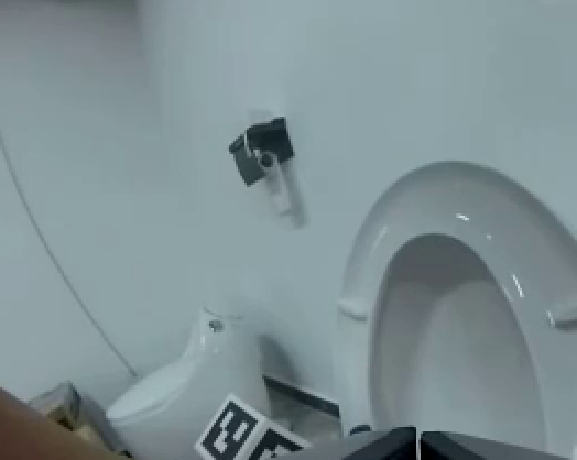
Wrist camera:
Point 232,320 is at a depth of 1.277 metres.
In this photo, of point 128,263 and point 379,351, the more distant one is point 128,263.
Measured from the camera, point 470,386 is 0.274 metres away.
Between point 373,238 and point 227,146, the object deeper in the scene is point 227,146.
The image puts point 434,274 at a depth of 0.299 metres.
